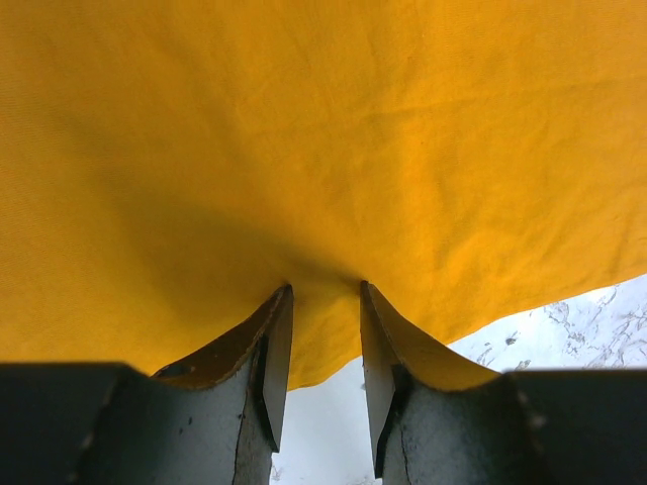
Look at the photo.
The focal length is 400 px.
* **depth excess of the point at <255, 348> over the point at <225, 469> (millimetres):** 22
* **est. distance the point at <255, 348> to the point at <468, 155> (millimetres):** 106
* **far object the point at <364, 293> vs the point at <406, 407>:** point at <364, 293>
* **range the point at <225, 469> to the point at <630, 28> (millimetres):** 181
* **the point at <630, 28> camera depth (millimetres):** 137
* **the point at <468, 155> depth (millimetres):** 147
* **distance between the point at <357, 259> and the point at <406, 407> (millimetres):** 95
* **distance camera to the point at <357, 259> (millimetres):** 154
